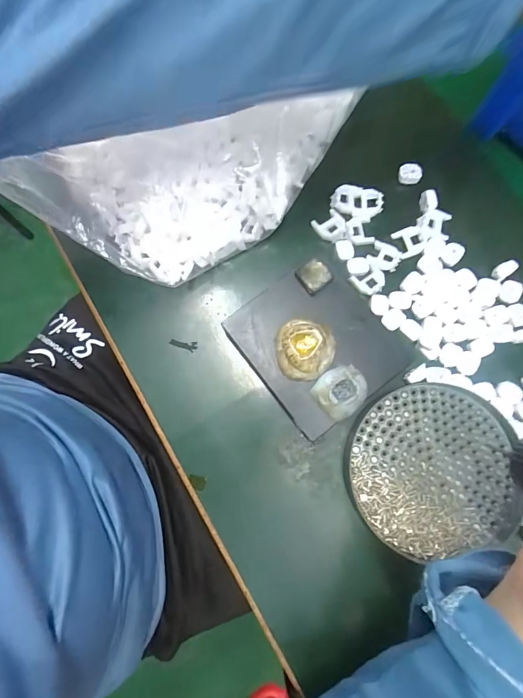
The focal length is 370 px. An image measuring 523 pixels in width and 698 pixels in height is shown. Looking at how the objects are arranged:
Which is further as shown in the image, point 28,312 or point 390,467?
point 28,312

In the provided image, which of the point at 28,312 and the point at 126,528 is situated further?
the point at 28,312

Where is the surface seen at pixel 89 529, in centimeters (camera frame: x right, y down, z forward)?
(-14.6, 15.3, 31.5)

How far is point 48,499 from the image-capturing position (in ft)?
0.990

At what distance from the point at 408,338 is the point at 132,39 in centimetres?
23.6

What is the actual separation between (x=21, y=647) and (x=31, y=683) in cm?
2.0

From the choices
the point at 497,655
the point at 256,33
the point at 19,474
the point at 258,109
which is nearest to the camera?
the point at 497,655

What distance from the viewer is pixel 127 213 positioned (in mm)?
280

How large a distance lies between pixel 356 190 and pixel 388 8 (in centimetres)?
12.6

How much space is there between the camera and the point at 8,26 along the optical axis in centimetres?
13.9

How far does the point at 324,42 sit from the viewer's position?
186 millimetres

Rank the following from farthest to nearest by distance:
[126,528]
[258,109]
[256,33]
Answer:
[126,528] → [258,109] → [256,33]

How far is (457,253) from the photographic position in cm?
28.3

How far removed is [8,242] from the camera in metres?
1.179

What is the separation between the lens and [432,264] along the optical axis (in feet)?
0.930

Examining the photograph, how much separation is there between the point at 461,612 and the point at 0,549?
278 mm

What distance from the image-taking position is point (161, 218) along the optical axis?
10.74 inches

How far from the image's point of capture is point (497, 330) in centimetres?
27.4

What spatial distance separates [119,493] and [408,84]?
440 millimetres

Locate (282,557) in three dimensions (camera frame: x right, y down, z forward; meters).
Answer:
(0.019, 0.186, 0.331)

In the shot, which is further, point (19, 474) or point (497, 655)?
point (19, 474)

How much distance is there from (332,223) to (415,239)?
0.066 metres

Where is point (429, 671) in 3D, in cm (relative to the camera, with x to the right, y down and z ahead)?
(7.7, 14.8, 17.1)
